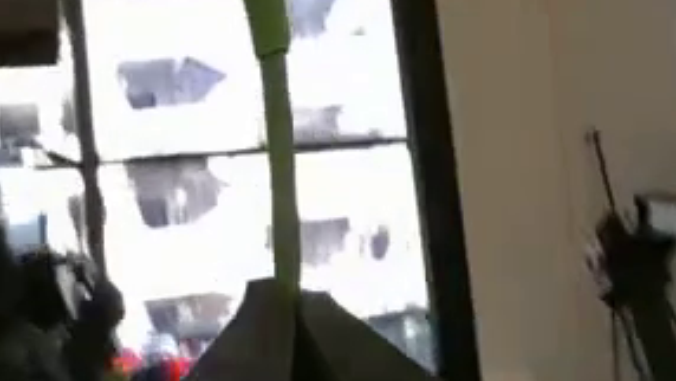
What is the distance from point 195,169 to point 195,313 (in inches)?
20.79

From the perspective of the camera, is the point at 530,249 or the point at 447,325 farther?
the point at 530,249

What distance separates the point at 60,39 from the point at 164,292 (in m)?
0.979

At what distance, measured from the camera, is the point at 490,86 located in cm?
269.3

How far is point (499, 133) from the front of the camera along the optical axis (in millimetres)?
2694

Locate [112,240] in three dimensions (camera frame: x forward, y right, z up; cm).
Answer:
(268.4, -81.6, -18.0)

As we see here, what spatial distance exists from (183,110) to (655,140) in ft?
5.280

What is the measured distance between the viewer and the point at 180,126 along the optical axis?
2.755m

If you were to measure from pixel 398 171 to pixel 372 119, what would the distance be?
222mm

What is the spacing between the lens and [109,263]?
269.9 centimetres

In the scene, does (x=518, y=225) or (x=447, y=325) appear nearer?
(x=447, y=325)

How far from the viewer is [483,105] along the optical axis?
2693mm

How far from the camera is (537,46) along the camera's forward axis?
2698 mm

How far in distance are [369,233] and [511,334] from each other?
24.87 inches

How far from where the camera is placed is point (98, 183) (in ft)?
8.737

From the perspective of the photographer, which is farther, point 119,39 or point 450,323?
point 119,39

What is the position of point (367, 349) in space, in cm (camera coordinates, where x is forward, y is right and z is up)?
(8.3, 0.3, -1.7)

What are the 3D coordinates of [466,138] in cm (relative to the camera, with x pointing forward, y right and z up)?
(269.7, 42.6, 17.7)

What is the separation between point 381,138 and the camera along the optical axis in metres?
2.967

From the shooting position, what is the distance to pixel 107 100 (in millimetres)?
2677

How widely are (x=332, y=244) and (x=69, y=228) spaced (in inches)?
38.88
